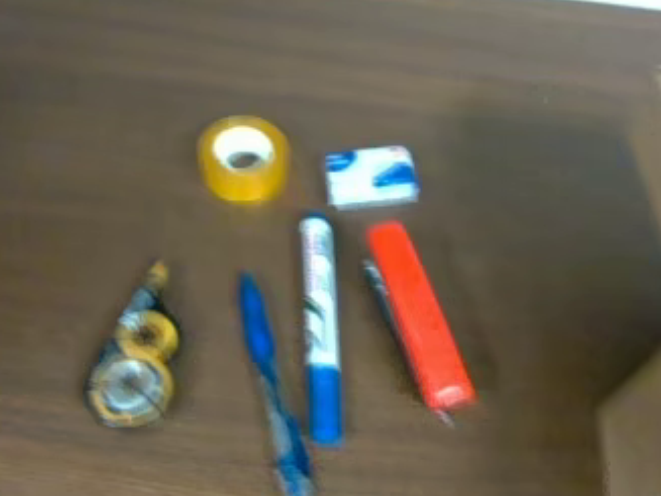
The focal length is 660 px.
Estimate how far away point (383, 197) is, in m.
0.409
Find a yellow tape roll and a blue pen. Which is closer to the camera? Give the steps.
Yellow tape roll: at (241, 142), depth: about 41.1 cm
Blue pen: at (292, 468), depth: about 31.9 cm
Depths: 31.9 < 41.1
Closer to the camera: blue pen
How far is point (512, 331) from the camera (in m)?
0.373
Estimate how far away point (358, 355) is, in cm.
36.1
